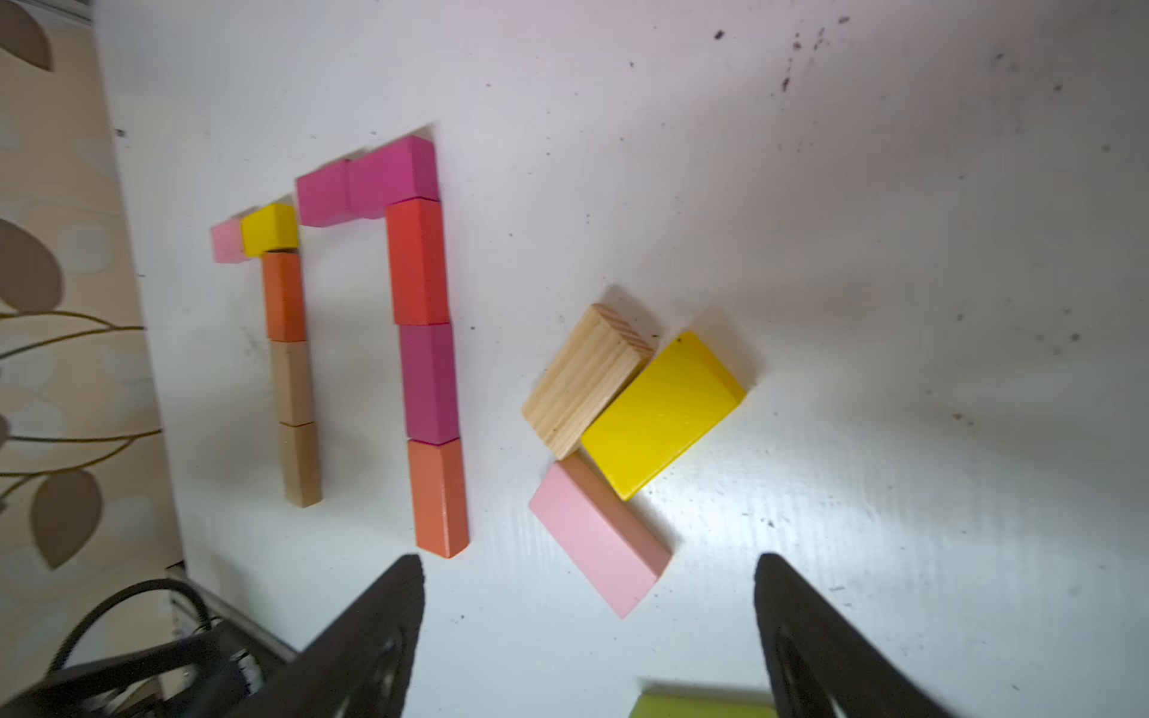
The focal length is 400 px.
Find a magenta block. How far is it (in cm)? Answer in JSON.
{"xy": [392, 175], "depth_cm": 21.0}
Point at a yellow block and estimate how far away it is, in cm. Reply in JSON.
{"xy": [680, 397], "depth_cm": 14.2}
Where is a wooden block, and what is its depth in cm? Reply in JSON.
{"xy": [604, 355], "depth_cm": 15.8}
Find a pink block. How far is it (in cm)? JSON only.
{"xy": [612, 547], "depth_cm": 16.5}
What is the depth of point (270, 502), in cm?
35.2
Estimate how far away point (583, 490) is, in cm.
17.1
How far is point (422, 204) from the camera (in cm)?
20.5
